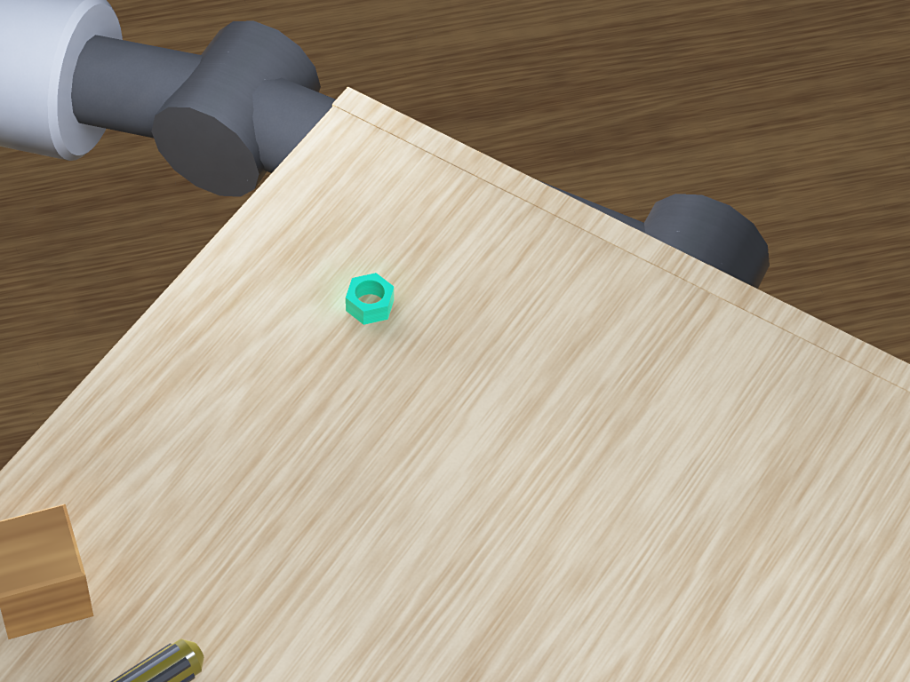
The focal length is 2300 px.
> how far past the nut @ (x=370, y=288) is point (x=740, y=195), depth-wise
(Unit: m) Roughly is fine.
2.03
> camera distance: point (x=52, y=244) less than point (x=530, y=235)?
no
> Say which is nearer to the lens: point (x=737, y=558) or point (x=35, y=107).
point (x=737, y=558)
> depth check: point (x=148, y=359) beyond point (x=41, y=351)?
no
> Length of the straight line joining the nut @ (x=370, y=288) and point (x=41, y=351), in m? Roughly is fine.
1.92
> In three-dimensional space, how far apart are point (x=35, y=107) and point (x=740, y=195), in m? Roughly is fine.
1.79
